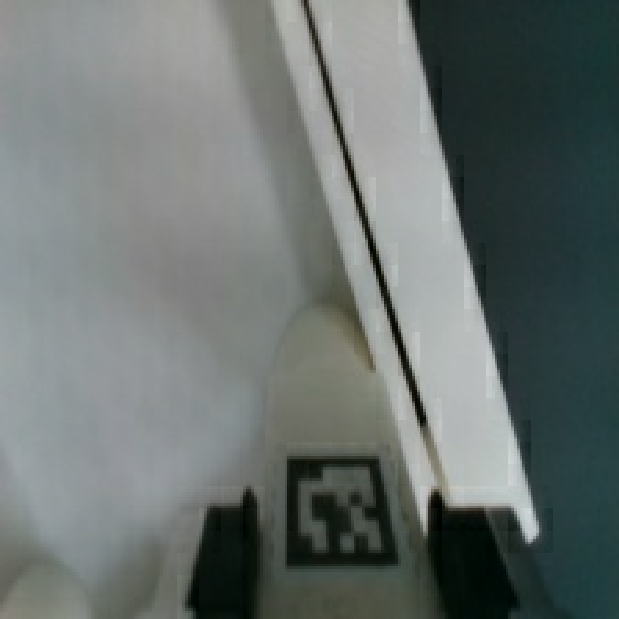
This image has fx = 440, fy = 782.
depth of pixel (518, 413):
155 mm.
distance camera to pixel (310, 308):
144 mm.
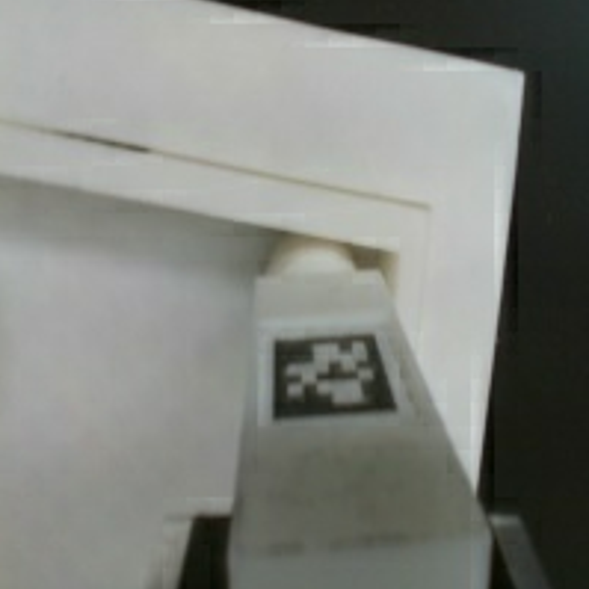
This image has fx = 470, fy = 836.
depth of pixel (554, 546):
162 mm.
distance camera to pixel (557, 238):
147 mm.
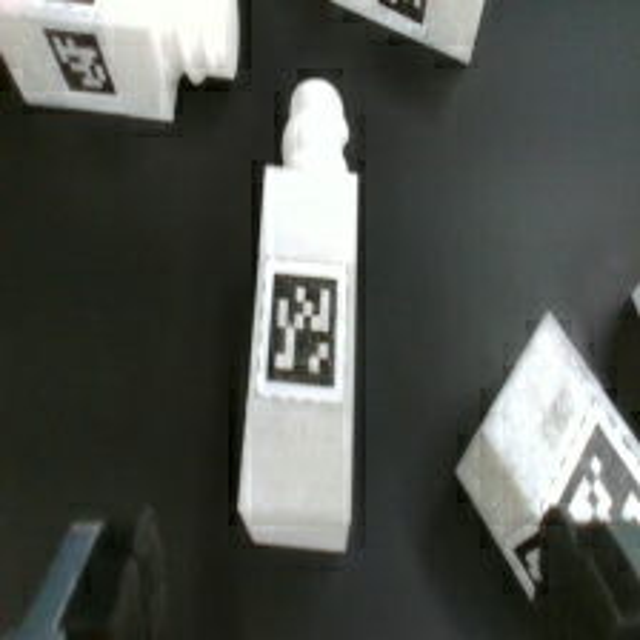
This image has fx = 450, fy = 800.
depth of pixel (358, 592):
144 mm.
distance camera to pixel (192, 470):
153 mm.
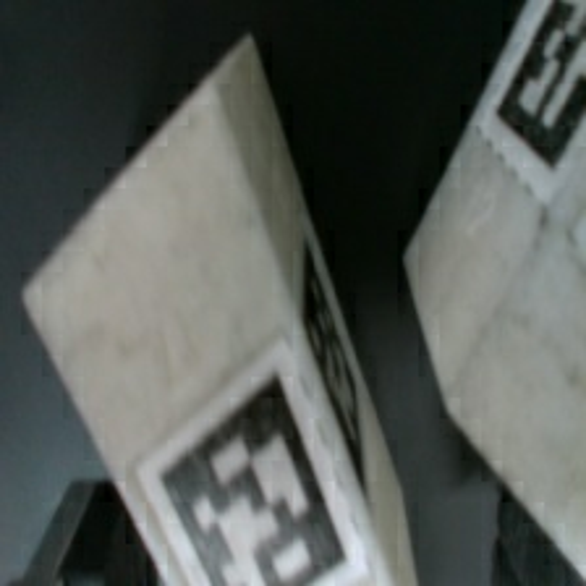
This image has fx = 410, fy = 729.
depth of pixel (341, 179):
79 mm.
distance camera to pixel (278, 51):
74 mm.
